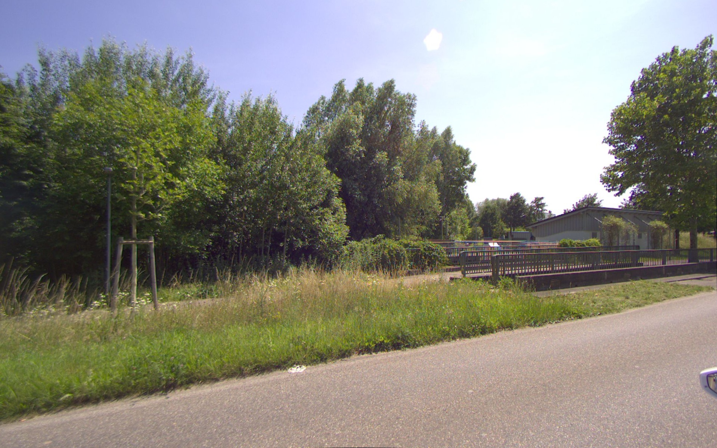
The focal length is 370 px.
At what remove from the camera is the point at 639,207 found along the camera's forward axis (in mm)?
41803

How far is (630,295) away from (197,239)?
14.3 metres

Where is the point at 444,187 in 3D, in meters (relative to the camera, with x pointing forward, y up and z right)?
(47.48, 4.92, 10.80)

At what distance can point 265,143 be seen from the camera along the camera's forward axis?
16483mm

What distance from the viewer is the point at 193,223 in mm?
17602

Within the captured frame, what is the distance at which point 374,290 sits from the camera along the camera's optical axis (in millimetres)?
7408

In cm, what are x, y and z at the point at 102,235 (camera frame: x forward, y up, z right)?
(1399, -33, -983)

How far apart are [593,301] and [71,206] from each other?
1575cm

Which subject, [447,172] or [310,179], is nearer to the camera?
[310,179]

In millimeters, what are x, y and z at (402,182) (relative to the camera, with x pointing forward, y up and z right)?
(26840, 3117, 3007)

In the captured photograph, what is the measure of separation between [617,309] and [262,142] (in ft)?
45.7

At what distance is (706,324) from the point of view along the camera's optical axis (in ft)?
20.1

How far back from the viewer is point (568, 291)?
9421 mm

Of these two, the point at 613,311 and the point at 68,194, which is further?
the point at 68,194

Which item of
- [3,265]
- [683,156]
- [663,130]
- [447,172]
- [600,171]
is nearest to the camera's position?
[3,265]

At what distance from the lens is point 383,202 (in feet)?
91.6

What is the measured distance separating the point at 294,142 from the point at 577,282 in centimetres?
1258

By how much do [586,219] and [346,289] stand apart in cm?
3122

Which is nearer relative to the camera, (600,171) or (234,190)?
(234,190)

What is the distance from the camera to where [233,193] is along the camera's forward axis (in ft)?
58.4

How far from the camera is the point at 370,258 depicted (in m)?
18.2

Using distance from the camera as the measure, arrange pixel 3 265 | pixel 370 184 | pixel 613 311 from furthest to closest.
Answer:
pixel 370 184, pixel 3 265, pixel 613 311

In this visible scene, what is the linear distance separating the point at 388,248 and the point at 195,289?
8943mm
